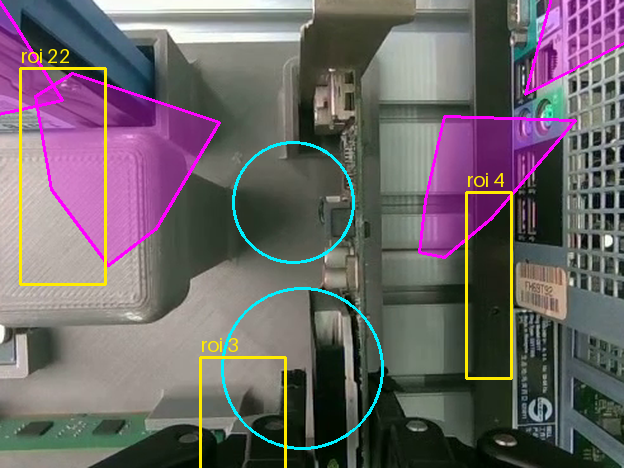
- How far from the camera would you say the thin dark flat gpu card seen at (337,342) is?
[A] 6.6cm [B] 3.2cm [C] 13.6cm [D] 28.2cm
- C
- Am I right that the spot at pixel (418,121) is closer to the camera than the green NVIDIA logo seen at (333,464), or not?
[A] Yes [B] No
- B
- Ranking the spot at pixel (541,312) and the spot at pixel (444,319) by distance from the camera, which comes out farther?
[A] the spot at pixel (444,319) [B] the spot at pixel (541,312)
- A
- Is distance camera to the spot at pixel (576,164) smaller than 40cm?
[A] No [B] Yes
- B
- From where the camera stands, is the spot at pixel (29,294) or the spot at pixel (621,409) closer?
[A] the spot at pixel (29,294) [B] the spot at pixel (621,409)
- A
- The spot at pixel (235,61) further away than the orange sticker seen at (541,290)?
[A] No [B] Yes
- B
